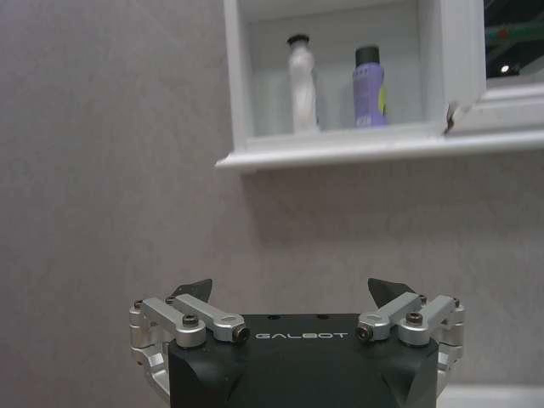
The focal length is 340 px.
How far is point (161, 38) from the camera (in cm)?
57.6
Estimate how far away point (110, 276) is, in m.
0.62
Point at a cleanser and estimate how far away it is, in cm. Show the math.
Location: (303, 83)
Edges: (290, 84), (315, 82)
Apparent size = sqrt((315 - 290)^2 + (84 - 82)^2) = 25 px
Physical size ≈ 3.5 cm
Distance from the camera = focal length * physical size / apparent size = 340 * 3.5 / 25 = 47.6 cm
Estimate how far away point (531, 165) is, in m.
0.50
